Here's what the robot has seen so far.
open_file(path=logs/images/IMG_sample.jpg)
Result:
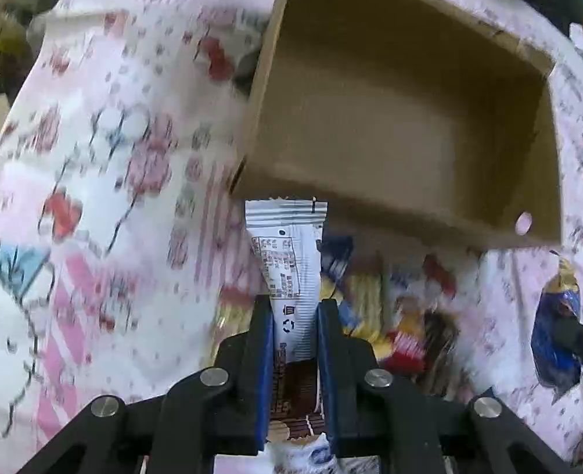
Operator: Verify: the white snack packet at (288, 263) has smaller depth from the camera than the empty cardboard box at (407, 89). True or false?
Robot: True.
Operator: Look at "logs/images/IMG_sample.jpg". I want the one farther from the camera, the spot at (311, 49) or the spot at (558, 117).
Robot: spot at (558, 117)
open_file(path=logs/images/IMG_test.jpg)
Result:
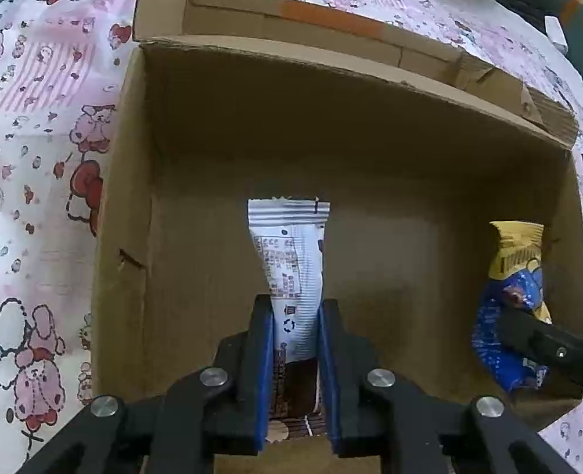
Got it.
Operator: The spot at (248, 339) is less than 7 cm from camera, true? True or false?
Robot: False.
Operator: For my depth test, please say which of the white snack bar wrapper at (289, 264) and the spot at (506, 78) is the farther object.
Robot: spot at (506, 78)
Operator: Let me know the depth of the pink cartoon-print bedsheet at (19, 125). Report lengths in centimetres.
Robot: 23.0
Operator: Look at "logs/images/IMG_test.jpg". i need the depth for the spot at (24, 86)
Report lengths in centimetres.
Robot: 25.7
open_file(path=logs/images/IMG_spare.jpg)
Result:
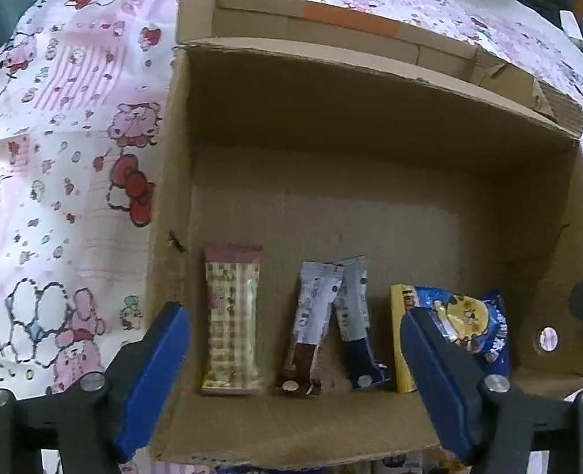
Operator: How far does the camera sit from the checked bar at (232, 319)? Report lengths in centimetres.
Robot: 22.0
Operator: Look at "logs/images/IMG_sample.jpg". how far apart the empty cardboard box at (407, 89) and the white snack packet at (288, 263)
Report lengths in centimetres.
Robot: 30.0
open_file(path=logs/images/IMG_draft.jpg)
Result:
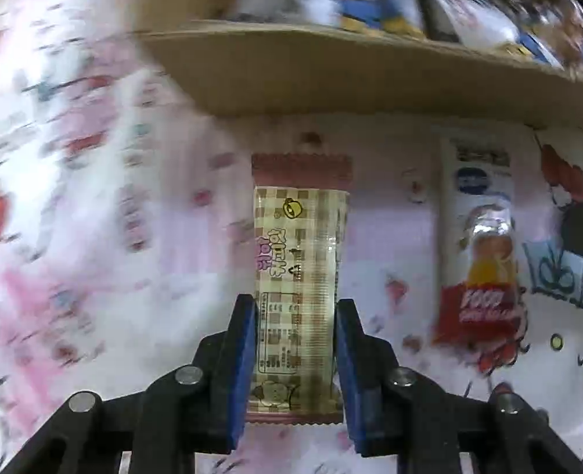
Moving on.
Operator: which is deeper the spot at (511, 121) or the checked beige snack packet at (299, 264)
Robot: spot at (511, 121)
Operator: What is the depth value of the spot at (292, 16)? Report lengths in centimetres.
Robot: 10.3
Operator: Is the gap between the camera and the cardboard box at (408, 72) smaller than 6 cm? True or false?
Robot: False.
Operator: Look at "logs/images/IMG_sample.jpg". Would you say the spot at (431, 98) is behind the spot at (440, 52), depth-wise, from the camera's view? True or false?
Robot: True.
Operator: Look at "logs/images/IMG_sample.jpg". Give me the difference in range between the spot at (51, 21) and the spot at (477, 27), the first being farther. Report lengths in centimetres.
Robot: 4.3
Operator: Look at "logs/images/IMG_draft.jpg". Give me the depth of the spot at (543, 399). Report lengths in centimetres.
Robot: 13.9
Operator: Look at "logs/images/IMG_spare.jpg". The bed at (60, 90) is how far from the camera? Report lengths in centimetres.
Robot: 29.2
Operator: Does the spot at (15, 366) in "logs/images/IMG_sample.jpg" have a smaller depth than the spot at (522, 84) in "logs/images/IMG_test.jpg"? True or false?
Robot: True.
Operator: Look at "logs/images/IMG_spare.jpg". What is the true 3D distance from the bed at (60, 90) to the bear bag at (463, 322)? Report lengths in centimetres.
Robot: 42.5
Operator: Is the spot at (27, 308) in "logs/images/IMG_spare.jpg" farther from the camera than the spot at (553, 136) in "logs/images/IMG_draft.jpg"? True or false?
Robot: True.
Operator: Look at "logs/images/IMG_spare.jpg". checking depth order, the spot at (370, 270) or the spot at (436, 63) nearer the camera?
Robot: spot at (370, 270)
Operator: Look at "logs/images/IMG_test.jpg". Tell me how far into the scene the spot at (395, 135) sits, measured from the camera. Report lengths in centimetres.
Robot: 20.0
